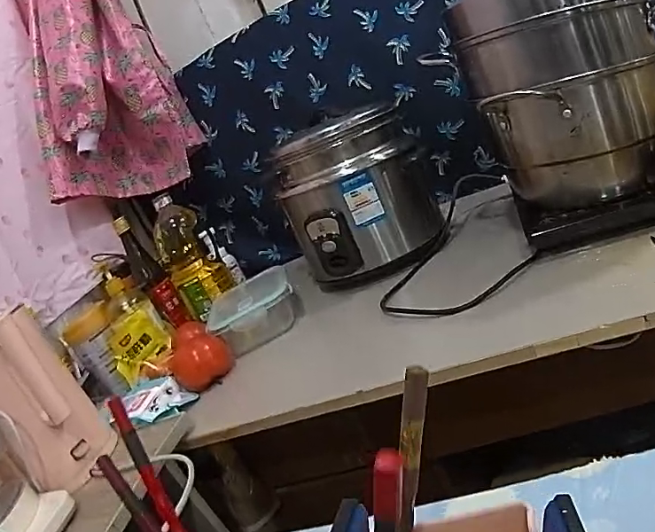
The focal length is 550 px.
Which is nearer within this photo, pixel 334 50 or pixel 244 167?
pixel 334 50

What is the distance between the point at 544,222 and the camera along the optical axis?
0.687 m

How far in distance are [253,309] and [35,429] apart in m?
0.369

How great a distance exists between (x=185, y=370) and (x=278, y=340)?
0.152 metres

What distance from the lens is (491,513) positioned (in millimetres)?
192

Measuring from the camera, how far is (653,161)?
62.6cm

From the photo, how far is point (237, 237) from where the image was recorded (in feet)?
4.238

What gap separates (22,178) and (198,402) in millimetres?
660

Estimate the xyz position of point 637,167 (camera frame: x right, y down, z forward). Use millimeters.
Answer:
(389, -145, 626)

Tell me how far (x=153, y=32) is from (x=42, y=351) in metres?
0.897

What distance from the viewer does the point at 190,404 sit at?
2.562ft

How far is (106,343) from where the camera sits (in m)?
0.911

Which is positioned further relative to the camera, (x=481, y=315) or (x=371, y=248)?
(x=371, y=248)

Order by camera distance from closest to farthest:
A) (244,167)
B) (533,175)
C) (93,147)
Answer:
(533,175) < (93,147) < (244,167)

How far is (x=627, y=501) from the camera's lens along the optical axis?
299mm

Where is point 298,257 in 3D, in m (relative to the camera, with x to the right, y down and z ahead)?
(-0.068, -0.021, 1.286)

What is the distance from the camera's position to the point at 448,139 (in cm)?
106.6

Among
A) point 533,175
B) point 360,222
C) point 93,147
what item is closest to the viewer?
point 533,175

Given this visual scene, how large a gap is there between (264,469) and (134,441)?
59.9cm

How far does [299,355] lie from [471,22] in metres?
0.497

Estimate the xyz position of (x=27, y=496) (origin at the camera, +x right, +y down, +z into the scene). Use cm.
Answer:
(-39.9, 25.9, 58.2)

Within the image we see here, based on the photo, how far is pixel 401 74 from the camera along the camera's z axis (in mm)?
1015
